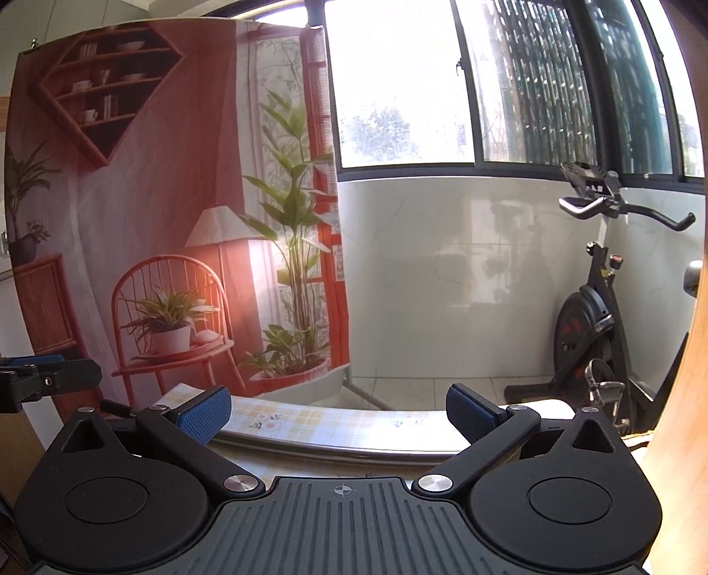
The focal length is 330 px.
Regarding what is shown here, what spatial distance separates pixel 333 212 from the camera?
1263mm

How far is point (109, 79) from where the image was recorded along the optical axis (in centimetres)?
67.4

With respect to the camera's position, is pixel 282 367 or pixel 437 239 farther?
pixel 437 239

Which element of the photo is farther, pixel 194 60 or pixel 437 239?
pixel 437 239

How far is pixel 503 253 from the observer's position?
1.361 meters

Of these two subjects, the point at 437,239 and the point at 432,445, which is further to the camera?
the point at 437,239

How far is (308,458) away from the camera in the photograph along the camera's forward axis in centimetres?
51.1

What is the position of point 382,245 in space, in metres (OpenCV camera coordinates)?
(0.192, -0.287, 1.470)

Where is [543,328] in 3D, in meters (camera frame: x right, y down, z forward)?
(1.007, 0.097, 1.407)

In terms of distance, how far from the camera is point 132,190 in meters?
0.842

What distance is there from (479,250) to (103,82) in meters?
1.641

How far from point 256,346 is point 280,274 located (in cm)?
28.8

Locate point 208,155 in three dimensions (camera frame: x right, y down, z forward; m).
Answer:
(-0.432, -0.508, 0.948)

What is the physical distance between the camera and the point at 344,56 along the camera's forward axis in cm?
131.9

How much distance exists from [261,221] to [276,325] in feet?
1.276

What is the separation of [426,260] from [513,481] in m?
1.466

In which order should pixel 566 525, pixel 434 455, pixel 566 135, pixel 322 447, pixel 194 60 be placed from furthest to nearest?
pixel 566 135
pixel 194 60
pixel 322 447
pixel 434 455
pixel 566 525

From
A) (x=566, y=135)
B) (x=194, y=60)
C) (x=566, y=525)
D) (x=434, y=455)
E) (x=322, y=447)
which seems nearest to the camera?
(x=566, y=525)

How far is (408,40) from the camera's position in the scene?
122.2cm

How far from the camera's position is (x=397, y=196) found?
1.388m

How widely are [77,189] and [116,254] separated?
0.862ft

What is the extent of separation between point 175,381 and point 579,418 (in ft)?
3.937

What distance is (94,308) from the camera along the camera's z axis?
854 millimetres
